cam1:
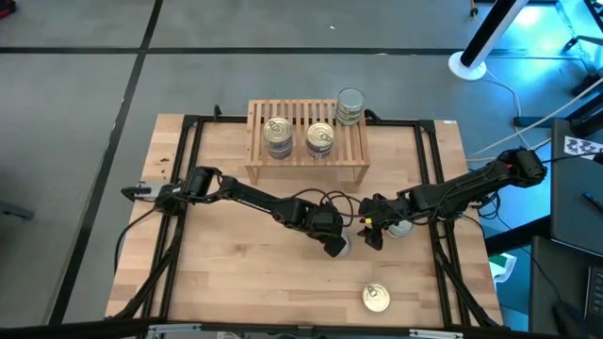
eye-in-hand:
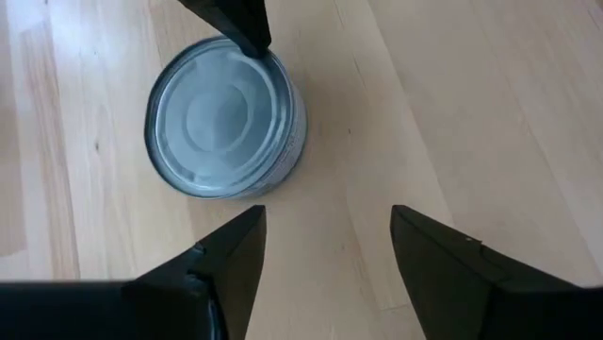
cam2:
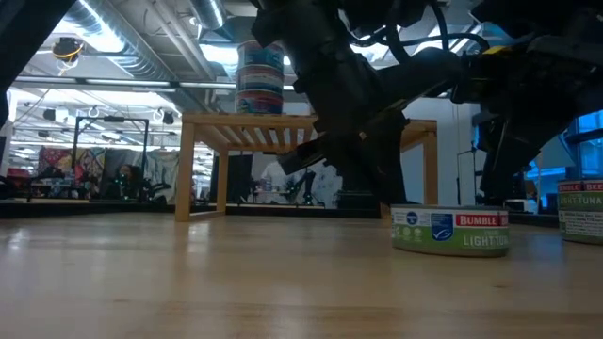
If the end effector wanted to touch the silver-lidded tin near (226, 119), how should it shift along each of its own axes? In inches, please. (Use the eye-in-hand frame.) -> left 2.1 inches, then up 0.8 inches, then forward 3.0 inches
